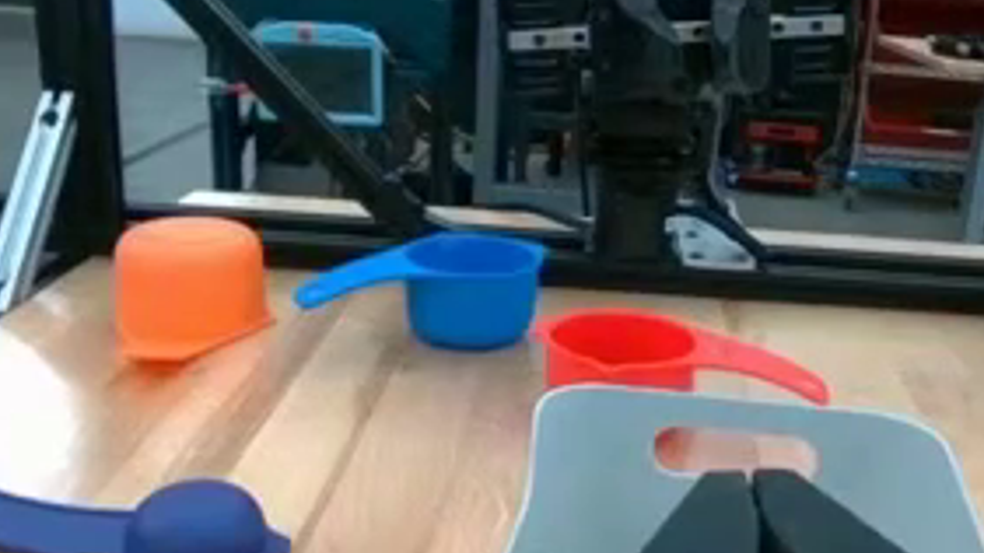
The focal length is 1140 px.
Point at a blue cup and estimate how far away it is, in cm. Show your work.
Location: (467, 274)
Endpoints: (315, 276), (534, 298)
Apparent size = sqrt((534 - 315)^2 + (298 - 276)^2) = 220 px
Real size: about 11.8 cm
Distance from the camera = focal length * real size / apparent size = 1140 * 11.8 / 220 = 61.1 cm
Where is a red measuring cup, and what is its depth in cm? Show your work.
Location: (632, 348)
Endpoints: (546, 347), (784, 359)
Apparent size = sqrt((784 - 546)^2 + (359 - 347)^2) = 238 px
Real size: about 11.5 cm
Distance from the camera = focal length * real size / apparent size = 1140 * 11.5 / 238 = 55.1 cm
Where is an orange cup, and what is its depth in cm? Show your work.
Location: (187, 260)
Endpoints: (117, 290), (264, 290)
Apparent size = 264 - 117 = 147 px
Real size: about 7.5 cm
Distance from the camera = focal length * real size / apparent size = 1140 * 7.5 / 147 = 58.2 cm
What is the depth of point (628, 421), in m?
0.392
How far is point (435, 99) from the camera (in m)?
2.644
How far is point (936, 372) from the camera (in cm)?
65.2
